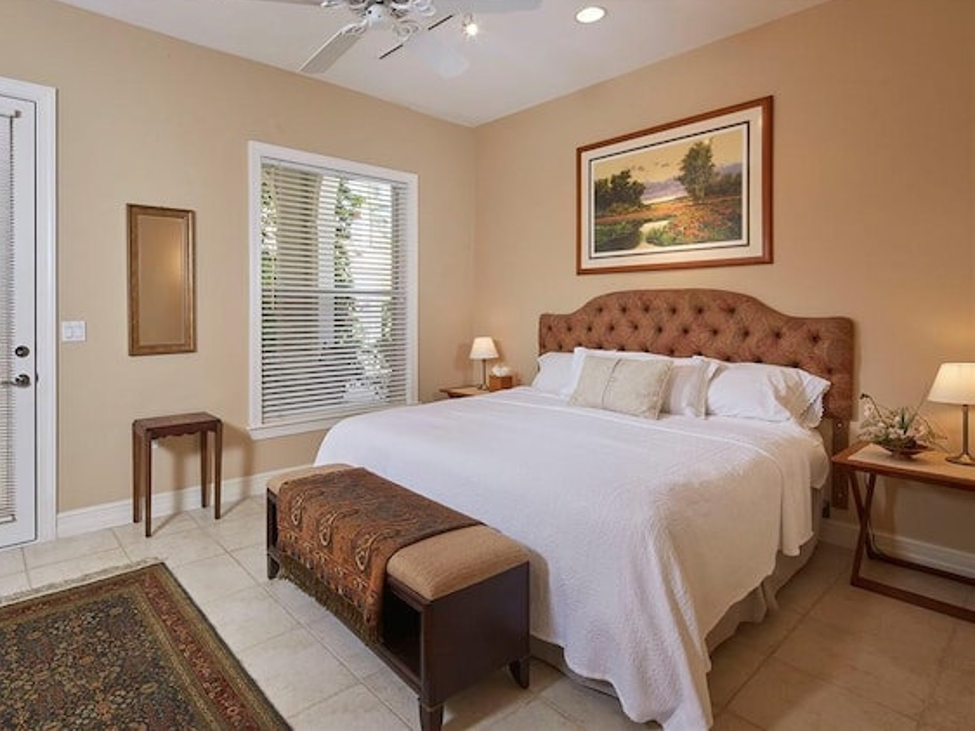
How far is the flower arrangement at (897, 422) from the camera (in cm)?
258.6
